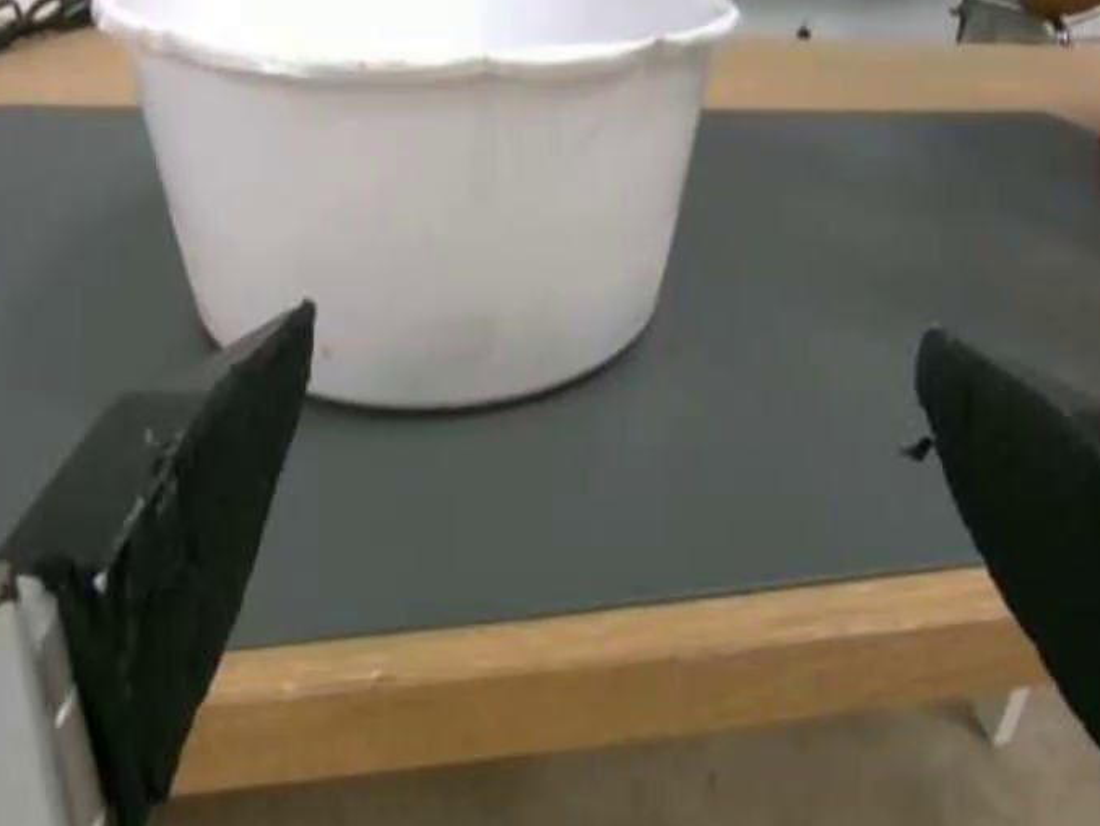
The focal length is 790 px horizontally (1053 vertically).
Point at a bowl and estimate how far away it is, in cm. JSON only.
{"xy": [415, 156], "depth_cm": 22.6}
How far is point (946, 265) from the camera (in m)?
0.385
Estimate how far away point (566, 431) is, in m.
0.266
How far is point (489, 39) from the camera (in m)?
0.398
